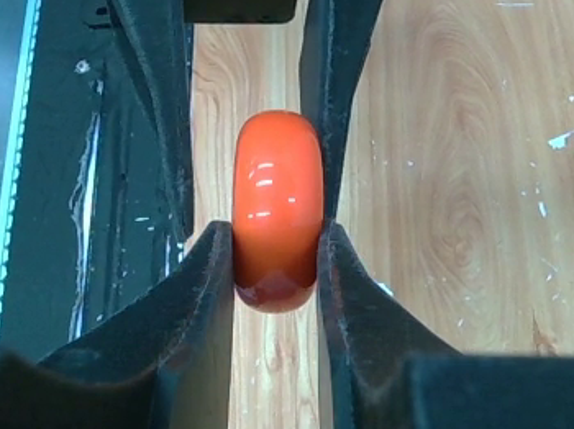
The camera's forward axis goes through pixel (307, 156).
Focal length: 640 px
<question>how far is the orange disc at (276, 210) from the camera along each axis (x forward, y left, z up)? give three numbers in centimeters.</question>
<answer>(13.4, 0.6, -1.1)</answer>
